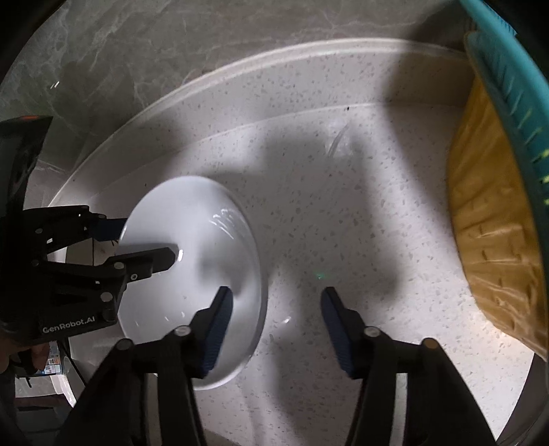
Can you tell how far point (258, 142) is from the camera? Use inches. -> 6.1 in
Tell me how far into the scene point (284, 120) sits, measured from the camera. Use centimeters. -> 15.2 cm
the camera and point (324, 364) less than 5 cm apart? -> no
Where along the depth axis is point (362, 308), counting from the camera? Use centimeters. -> 11.3 cm
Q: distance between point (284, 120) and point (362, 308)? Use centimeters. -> 14.9 cm
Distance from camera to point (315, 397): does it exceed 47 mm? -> yes
